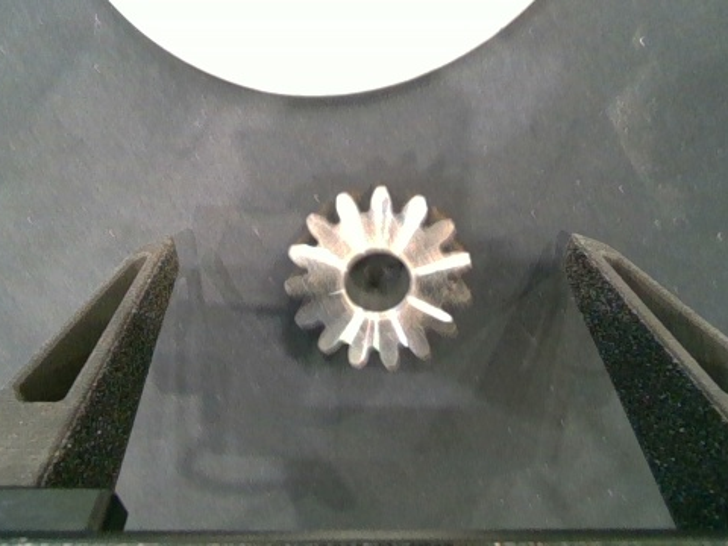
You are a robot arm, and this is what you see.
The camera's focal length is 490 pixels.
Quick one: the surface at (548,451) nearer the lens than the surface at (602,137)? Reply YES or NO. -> NO.
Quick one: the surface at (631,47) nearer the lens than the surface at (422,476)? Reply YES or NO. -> YES.
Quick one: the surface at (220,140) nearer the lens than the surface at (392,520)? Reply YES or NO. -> YES.
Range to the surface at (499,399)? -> 0.146 m.
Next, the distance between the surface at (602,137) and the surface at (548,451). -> 0.090 m.
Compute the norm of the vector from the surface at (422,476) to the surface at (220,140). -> 0.116 m.
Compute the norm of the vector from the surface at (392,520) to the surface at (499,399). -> 0.053 m.
